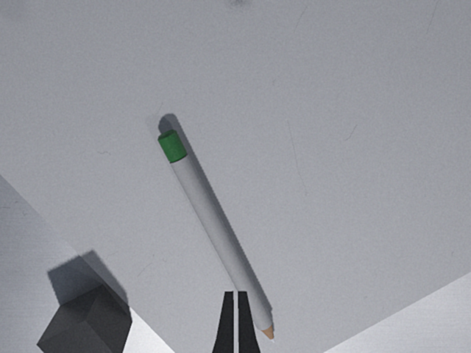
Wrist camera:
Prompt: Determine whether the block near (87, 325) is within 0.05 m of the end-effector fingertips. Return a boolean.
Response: False

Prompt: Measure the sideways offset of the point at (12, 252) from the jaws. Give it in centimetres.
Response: Something like 10.6 cm left.

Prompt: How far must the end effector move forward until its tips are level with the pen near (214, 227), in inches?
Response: 2.9 in ahead.

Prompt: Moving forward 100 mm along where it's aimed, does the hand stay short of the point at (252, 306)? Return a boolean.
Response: False

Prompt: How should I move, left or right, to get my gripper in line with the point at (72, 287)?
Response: Hmm, left.

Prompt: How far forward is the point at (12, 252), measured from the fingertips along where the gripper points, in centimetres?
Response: 8.2 cm in the pointing direction.

